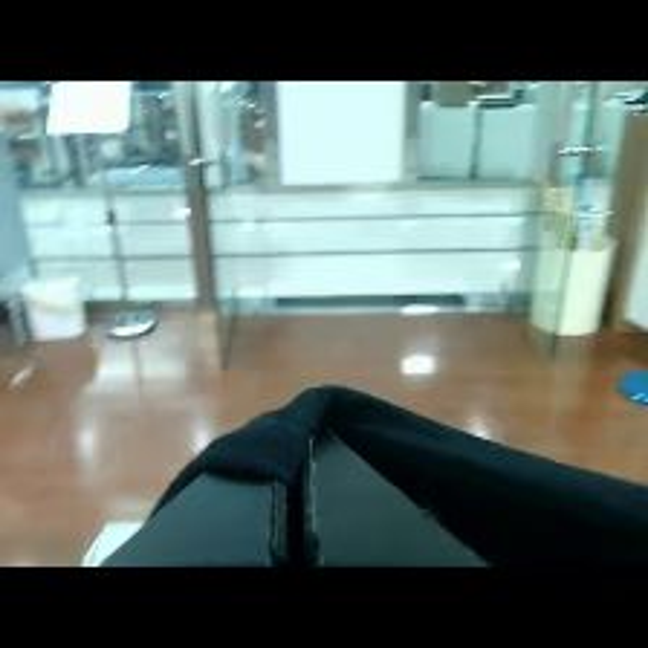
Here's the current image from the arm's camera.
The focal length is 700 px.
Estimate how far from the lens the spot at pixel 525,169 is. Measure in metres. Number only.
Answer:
1.46
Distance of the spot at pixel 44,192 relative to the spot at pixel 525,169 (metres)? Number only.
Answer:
1.03
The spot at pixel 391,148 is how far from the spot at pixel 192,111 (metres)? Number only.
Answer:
0.42
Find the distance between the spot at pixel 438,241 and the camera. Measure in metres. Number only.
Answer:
1.54
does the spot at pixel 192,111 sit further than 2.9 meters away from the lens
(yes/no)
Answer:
No
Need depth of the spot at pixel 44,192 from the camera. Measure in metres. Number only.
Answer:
1.50
